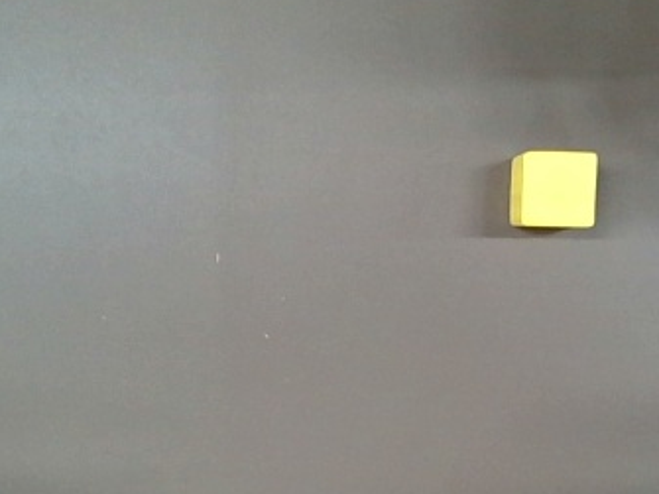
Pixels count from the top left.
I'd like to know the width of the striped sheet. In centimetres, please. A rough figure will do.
no striped sheet visible

